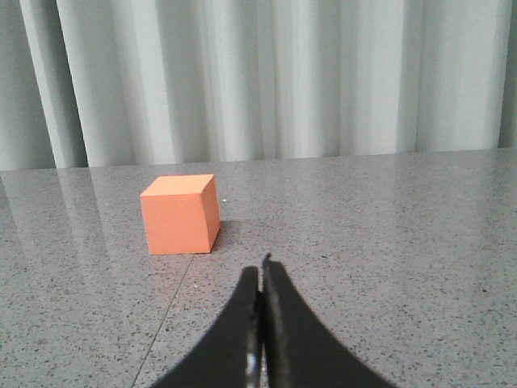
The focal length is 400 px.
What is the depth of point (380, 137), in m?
0.703
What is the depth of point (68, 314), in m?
0.307
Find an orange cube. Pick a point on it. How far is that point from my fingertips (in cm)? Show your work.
Where the fingertips would meet: at (266, 293), depth: about 11.7 cm
Orange cube: at (178, 215), depth: about 37.7 cm
Forward = object depth - fingertip depth = 37.7 - 11.7 = 26.0 cm
Right of the fingertips: about -7.6 cm
Down from the fingertips: about -0.3 cm
Straight-line distance = sqrt(forward^2 + right^2 + down^2) = sqrt(26.0^2 + (-7.6)^2 + (-0.3)^2) = 27.1 cm
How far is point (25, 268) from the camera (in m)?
0.381
